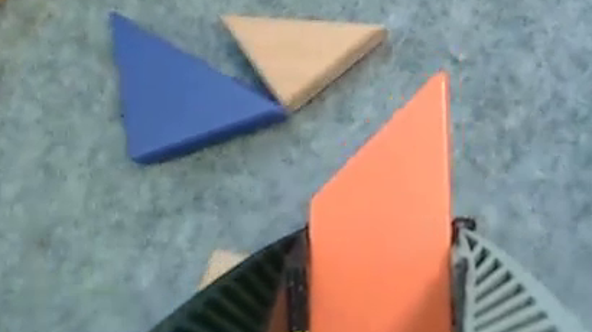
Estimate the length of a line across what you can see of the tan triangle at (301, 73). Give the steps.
Actual size ≈ 2.4 cm
Edges: (299, 106), (305, 19)
Size in the image = √((305 − 299)² + (106 − 19)²) = 87 px
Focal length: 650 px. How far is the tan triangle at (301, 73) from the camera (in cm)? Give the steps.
Distance = focal length × actual size ÷ size in the image = 650 × 2.4 ÷ 87 = 17.9 cm
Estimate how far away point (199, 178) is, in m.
0.188
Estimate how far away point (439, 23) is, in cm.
17.5
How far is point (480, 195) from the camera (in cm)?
16.5
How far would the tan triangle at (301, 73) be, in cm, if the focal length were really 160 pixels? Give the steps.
Distance = focal length × actual size ÷ size in the image = 160 × 2.4 ÷ 87 = 4.4 cm
